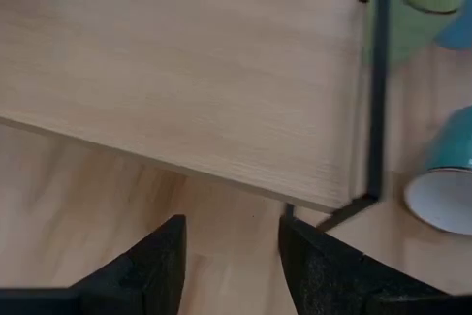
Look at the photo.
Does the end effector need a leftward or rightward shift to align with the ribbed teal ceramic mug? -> Right
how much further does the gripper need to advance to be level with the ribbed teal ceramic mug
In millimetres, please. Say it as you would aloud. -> One hundred ninety millimetres
